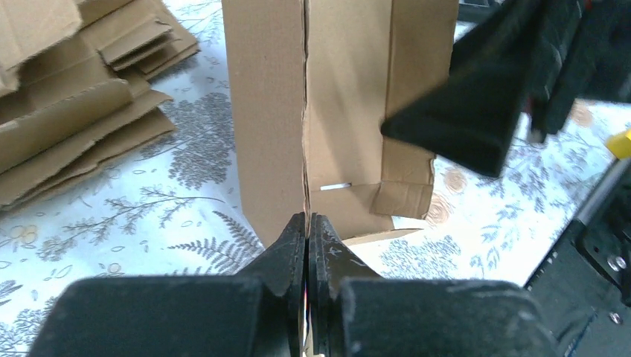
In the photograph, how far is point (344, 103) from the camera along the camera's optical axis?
26.4 cm

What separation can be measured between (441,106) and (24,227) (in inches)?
11.71

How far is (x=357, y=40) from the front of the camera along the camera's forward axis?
0.244 meters

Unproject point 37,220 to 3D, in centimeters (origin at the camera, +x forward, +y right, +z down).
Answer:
(23.3, -20.6, 2.8)

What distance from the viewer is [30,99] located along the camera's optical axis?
23.4 centimetres

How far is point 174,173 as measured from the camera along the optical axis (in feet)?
0.874

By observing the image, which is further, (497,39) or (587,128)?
(587,128)

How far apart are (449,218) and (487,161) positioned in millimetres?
143

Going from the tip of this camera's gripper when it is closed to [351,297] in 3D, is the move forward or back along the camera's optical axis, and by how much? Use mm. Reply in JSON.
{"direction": "back", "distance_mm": 117}

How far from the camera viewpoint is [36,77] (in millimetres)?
244

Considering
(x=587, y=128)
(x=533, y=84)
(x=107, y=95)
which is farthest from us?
(x=587, y=128)

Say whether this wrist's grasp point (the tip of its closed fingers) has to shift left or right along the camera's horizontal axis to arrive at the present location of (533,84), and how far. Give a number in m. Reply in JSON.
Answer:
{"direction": "right", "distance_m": 0.099}

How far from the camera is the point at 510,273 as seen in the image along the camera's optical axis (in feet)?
0.997

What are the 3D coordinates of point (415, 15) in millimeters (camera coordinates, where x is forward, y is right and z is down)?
(231, 72, -121)

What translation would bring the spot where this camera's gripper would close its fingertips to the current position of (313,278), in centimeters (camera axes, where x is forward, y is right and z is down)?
(-7.2, 0.1, 0.5)

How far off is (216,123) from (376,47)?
0.152 m

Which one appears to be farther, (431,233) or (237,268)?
(431,233)

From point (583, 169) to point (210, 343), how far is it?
0.469m

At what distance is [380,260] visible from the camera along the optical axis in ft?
0.920

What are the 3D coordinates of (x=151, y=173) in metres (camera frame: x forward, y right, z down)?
(0.262, -0.137, -0.007)

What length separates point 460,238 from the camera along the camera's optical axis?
0.305 meters

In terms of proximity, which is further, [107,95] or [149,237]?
[149,237]

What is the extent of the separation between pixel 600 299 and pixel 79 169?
466mm

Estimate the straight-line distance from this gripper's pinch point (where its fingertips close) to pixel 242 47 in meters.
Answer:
0.093

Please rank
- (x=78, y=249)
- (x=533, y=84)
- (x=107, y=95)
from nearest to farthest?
(x=533, y=84), (x=107, y=95), (x=78, y=249)

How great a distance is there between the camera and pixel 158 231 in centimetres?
24.9

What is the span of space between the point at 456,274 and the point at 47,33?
1.225 ft
